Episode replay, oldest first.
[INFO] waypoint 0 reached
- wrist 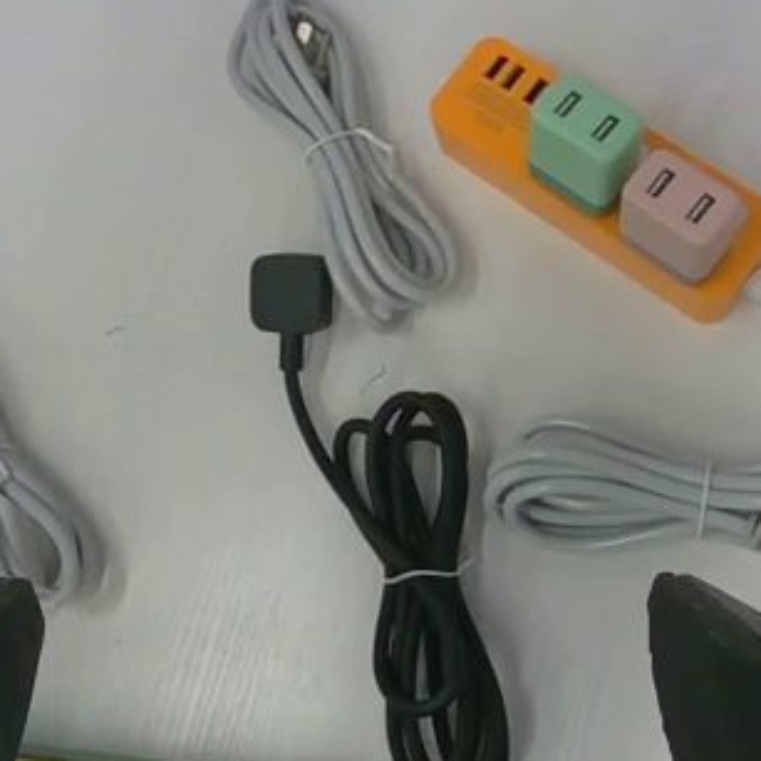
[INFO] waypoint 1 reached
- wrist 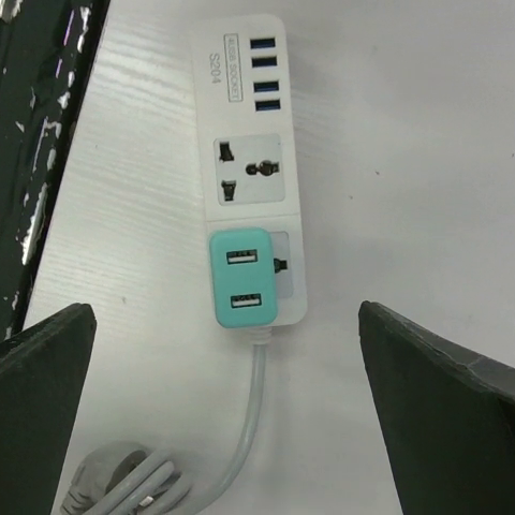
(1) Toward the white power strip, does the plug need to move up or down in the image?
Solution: up
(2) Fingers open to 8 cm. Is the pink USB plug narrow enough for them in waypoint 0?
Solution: yes
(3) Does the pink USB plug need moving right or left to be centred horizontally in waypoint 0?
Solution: left
